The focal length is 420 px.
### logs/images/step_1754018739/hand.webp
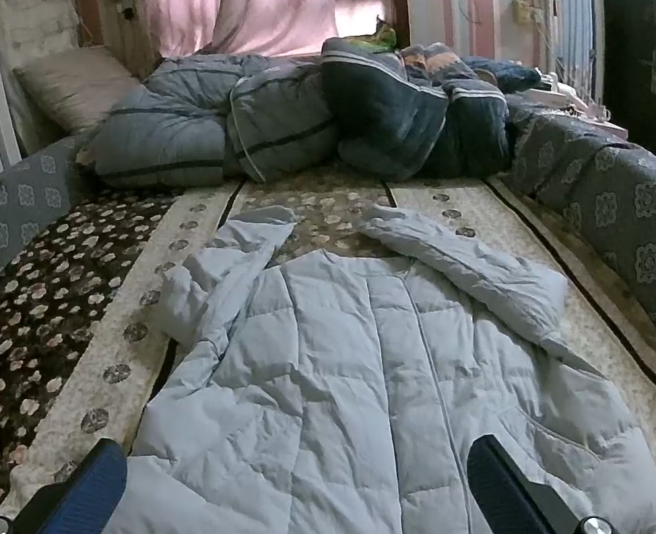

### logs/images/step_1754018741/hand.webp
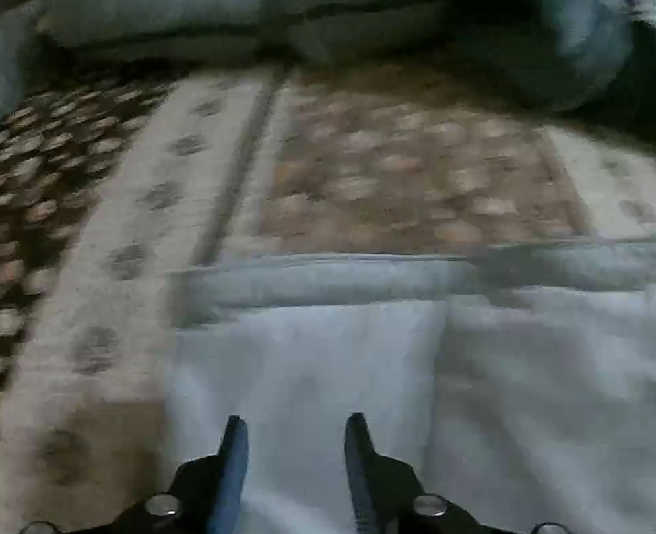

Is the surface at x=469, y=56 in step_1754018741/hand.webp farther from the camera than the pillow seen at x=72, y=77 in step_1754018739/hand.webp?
no

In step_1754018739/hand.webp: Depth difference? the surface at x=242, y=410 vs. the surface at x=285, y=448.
~5.7 centimetres

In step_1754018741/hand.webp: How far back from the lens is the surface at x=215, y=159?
~50.3 centimetres

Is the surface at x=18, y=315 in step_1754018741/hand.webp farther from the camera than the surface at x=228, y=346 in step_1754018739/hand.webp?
no

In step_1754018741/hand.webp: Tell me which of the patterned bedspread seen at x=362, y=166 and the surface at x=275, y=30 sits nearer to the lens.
the patterned bedspread seen at x=362, y=166

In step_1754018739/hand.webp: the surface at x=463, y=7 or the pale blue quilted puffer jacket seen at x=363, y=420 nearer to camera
the pale blue quilted puffer jacket seen at x=363, y=420

